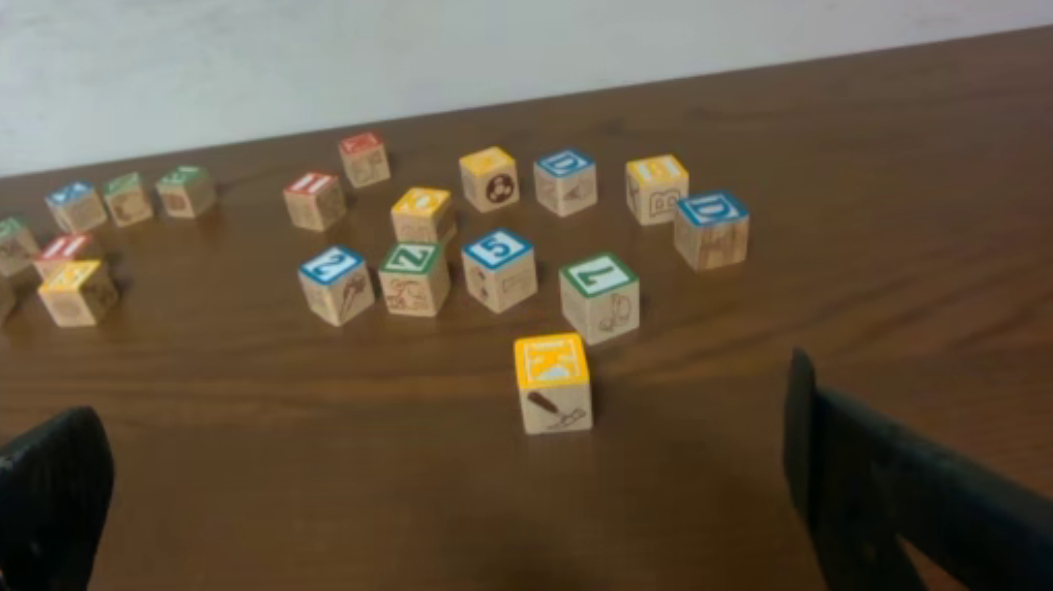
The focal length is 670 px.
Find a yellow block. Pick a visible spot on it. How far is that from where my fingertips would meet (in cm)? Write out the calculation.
Where the fingertips would meet: at (432, 462), depth ≈ 9.5 cm
Yellow block: at (549, 354), depth ≈ 29.9 cm
Ahead = object depth - fingertip depth = 29.9 - 9.5 = 20.4 cm
Right of the fingertips ≈ 5.1 cm
Down from the fingertips ≈ 2.7 cm
Total distance = sqrt(ahead^2 + right^2 + down^2) = sqrt(20.4^2 + 5.1^2 + 2.7^2) = 21.2 cm
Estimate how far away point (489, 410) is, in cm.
31.8
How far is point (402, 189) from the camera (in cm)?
51.5
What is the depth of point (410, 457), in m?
0.302
